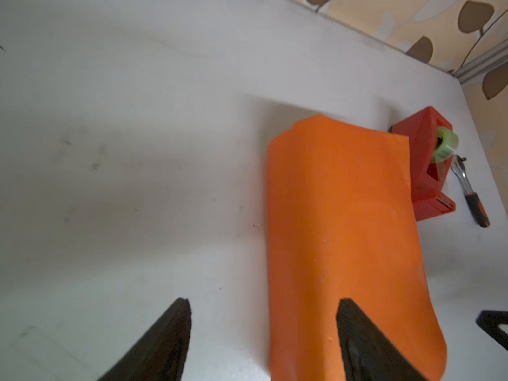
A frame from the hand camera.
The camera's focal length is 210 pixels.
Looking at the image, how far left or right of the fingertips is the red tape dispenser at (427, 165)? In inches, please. right: 8.9 in
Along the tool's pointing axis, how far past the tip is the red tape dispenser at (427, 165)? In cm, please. 20.9 cm
